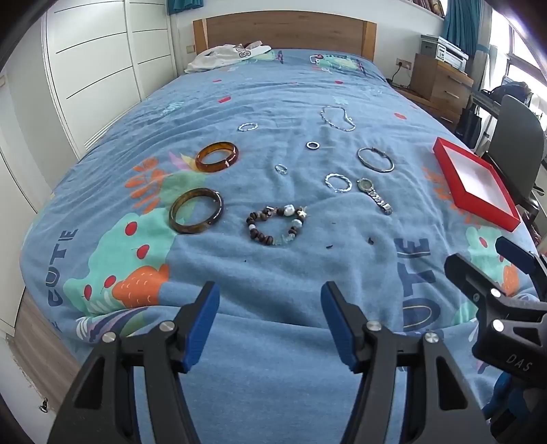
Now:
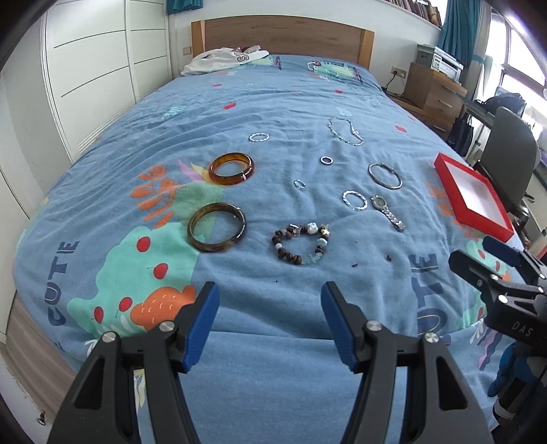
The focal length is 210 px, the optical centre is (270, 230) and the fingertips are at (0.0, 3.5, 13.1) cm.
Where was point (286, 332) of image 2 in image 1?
[250, 312]
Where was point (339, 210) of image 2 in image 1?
[320, 192]
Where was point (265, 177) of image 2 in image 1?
[247, 164]
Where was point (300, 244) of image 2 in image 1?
[275, 225]
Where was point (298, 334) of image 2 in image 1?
[263, 316]
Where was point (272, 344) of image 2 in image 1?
[243, 328]
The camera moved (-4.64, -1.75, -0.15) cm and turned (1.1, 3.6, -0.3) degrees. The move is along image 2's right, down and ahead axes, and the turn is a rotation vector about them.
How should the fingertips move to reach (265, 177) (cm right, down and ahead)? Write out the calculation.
Same point in image 1: (247, 164)
Lens distortion: small
Corrected for the turn = (247, 164) rotated by (-1.1, -3.6, 0.3) degrees = (234, 168)
Parallax in x = 234 − 265 = -31 px
Pixels from centre = 234 − 270 = -36 px
Depth = (focal length × move right − pixels from centre × move ahead) / parallax = (210 × (-4.64) − (-36) × (-0.15)) / (-31) = (-974.4 − 5.4) / (-31) = -979.8 / (-31) = 31.6 cm
Right of the camera ≈ -0.9 cm
Down from the camera ≈ -8.1 cm
From the fingertips = (right, down, depth) − fingertips = (-0.9, -8.1, 31.6) − (0.0, 3.5, 13.1) = (-0.9, -11.6, 18.5) cm
Between the fingers? no
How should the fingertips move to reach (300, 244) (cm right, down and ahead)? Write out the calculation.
Same point in image 1: (275, 225)
Lens distortion: small
Corrected for the turn = (275, 225) rotated by (-1.1, -3.6, 0.3) degrees = (262, 229)
Parallax in x = 262 − 300 = -38 px
Pixels from centre = 262 − 270 = -8 px
Depth = (focal length × move right − pixels from centre × move ahead) / parallax = (210 × (-4.64) − (-8) × (-0.15)) / (-38) = (-974.4 − 1.2) / (-38) = -975.6 / (-38) = 25.7 cm
Right of the camera = (x − centre x) × depth / focal length = (300 − 270) × 25.7 / 210 = 3.7 cm
Down from the camera = (y − centre y) × depth / focal length = (244 − 230) × 25.7 / 210 = 1.7 cm
From the fingertips = (right, down, depth) − fingertips = (3.7, 1.7, 25.7) − (0.0, 3.5, 13.1) = (3.7, -1.8, 12.6) cm
Between the fingers? no
